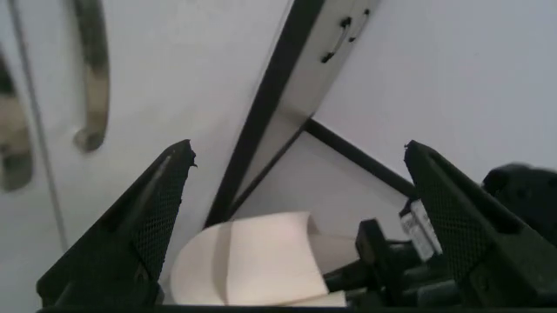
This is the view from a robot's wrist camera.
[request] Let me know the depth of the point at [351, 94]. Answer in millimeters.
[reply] 1189 millimeters
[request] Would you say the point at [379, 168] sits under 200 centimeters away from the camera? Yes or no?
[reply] Yes
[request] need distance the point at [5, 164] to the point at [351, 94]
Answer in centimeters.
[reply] 116.7 centimeters
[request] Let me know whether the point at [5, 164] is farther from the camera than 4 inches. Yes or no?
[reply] Yes
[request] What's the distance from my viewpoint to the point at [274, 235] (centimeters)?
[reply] 27.3 centimeters
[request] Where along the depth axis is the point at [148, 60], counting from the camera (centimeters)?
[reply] 22.9 centimeters
